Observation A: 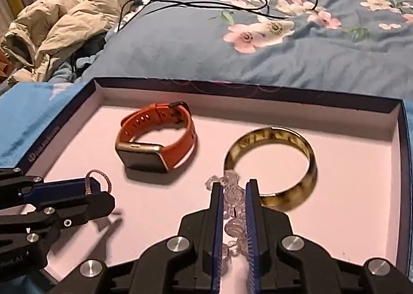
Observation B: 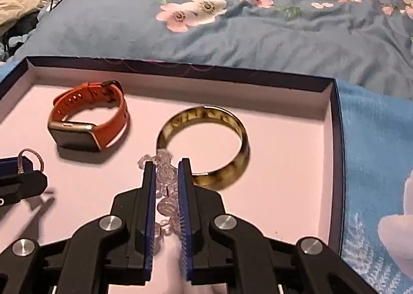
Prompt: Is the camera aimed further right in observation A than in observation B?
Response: no

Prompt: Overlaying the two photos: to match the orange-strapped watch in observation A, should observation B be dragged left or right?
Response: right

